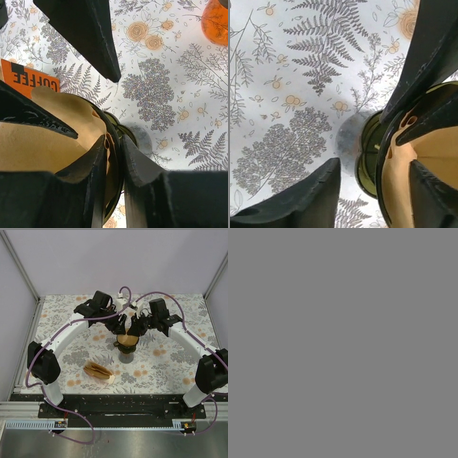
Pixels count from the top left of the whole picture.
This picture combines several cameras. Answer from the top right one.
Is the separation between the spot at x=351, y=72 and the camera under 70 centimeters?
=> yes
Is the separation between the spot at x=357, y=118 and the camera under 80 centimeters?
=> yes
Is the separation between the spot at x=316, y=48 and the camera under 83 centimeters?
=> yes
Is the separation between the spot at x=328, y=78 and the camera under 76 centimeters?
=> yes
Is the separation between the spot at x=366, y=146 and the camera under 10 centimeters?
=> no
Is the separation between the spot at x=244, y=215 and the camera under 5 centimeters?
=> no
